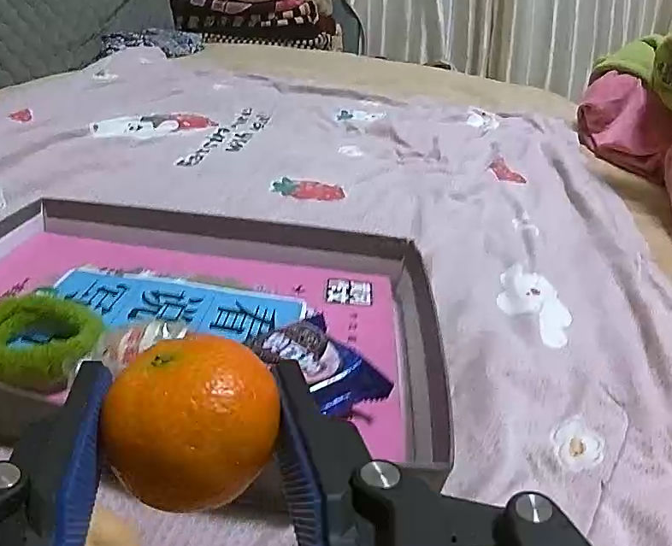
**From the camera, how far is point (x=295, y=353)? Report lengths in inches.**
It's 9.5 inches away.

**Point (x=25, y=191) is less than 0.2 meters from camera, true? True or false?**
False

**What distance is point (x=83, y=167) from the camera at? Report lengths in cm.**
Approximately 50.2 centimeters.

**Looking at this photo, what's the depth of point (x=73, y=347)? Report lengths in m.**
0.227 meters from the camera.

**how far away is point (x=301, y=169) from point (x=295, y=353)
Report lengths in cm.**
Close to 37.7 centimeters.

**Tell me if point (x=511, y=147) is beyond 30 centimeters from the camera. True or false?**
True

